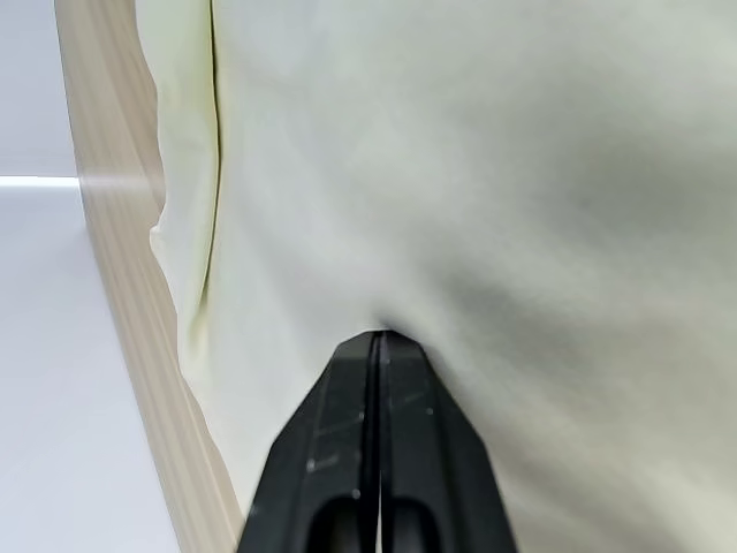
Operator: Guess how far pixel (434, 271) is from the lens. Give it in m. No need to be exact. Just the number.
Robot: 0.08
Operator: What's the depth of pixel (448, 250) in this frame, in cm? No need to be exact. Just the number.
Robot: 7
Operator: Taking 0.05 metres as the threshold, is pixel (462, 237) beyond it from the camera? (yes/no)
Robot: Yes.
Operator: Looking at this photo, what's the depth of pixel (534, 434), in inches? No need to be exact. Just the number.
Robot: 3
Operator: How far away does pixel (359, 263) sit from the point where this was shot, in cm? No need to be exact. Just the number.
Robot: 9
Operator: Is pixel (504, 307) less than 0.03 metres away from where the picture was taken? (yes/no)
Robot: No.
